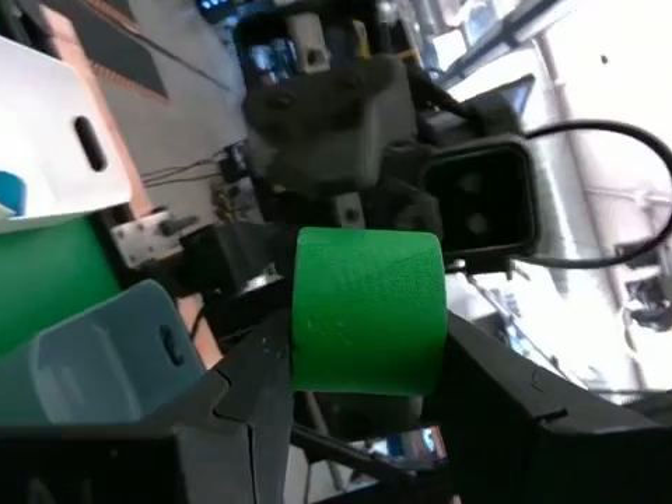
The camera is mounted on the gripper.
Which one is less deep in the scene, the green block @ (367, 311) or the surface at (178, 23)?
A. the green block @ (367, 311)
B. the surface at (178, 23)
A
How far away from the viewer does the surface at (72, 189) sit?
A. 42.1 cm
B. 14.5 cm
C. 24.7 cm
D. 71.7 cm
A
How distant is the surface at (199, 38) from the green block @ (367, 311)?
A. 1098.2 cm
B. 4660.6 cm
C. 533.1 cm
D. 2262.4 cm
C
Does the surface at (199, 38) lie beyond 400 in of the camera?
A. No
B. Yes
A
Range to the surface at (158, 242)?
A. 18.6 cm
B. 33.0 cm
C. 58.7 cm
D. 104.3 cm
C
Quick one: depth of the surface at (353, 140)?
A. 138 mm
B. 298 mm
A
